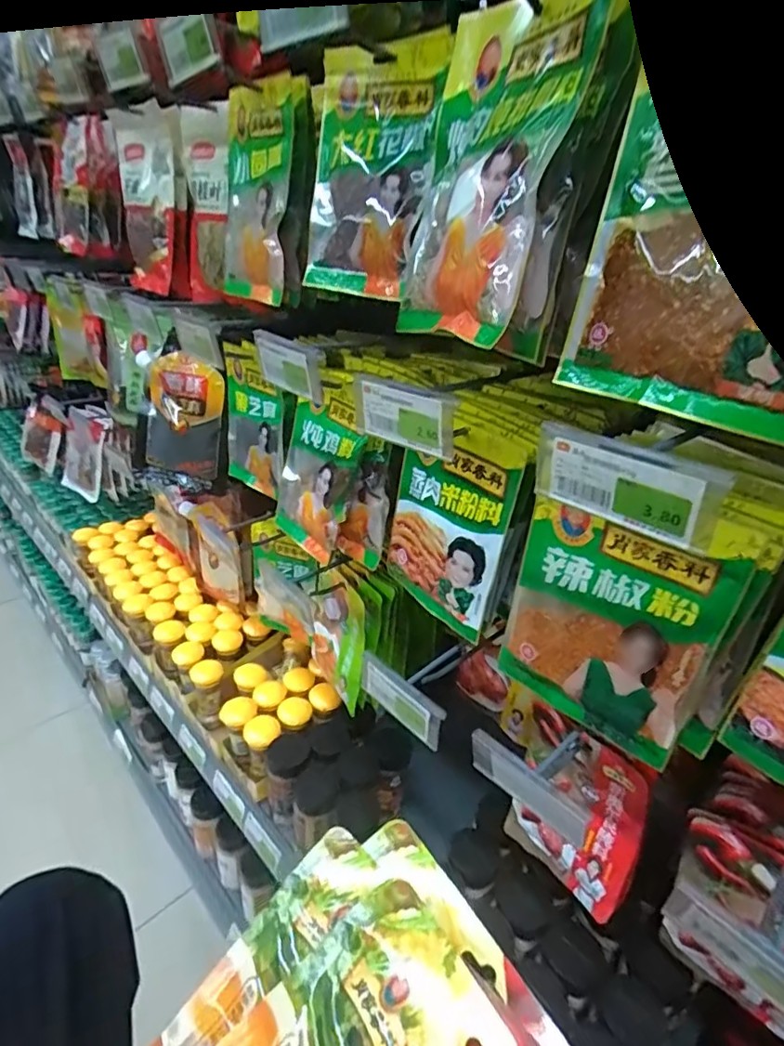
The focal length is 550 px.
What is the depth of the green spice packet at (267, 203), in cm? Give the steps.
Edges: (274, 75), (245, 300)
True size ≈ 22.4 cm
Size in pixels = √((274 − 245)² + (300 − 75)²) = 227 px
Depth = focal length × true size ÷ size in pixels = 550 × 22.4 ÷ 227 = 54.3 cm
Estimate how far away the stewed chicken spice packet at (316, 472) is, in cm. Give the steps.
Edges: (350, 382), (312, 558)
True size ≈ 18.6 cm
Size in pixels = √((350 − 312)² + (558 − 382)²) = 180 px
Depth = focal length × true size ÷ size in pixels = 550 × 18.6 ÷ 180 = 56.8 cm
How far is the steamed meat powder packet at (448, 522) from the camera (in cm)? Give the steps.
Edges: (498, 430), (445, 625)
True size ≈ 18.2 cm
Size in pixels = √((498 − 445)² + (625 − 430)²) = 202 px
Depth = focal length × true size ÷ size in pixels = 550 × 18.2 ÷ 202 = 49.6 cm
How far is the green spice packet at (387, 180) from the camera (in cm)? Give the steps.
Edges: (399, 39), (356, 296)
True size ≈ 20.5 cm
Size in pixels = √((399 − 356)² + (296 − 39)²) = 261 px
Depth = focal length × true size ÷ size in pixels = 550 × 20.5 ÷ 261 = 43.2 cm
